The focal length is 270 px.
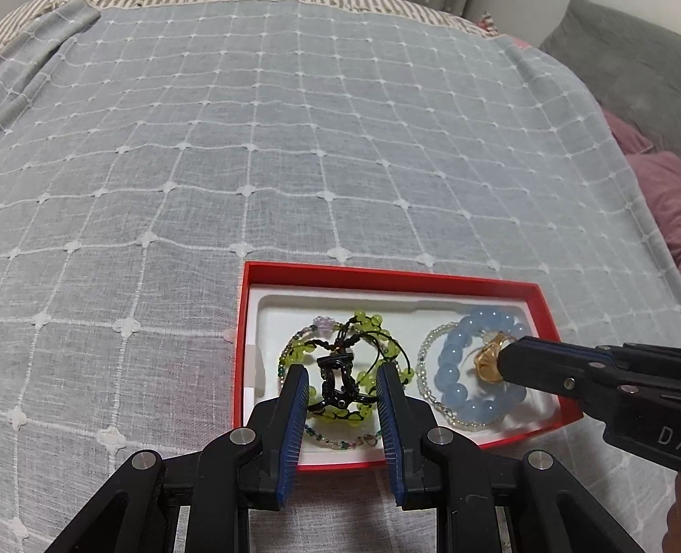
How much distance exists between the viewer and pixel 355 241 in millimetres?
195

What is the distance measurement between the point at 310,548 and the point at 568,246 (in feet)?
1.019

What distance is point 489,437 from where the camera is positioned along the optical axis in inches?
4.21

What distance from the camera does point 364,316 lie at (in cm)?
12.7

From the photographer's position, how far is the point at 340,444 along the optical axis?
9.4 centimetres

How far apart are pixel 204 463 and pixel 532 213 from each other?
322 millimetres

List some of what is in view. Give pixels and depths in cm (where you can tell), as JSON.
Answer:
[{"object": "black clasp", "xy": [336, 378], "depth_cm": 11.2}, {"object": "green bracelet", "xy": [368, 323]}]

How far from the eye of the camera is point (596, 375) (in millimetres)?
82

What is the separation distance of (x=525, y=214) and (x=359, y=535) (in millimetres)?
289

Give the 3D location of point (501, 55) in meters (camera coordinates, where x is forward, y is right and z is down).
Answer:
(0.494, 0.330, -0.461)

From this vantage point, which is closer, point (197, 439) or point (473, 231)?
point (197, 439)

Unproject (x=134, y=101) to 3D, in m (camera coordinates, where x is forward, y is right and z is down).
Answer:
(0.262, -0.226, -0.192)

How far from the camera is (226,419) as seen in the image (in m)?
0.117

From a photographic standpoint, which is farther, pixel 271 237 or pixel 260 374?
pixel 271 237

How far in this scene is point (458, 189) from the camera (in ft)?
0.855

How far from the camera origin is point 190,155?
21.5 centimetres

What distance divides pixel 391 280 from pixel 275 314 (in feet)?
0.158

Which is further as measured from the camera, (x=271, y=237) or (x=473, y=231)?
(x=473, y=231)
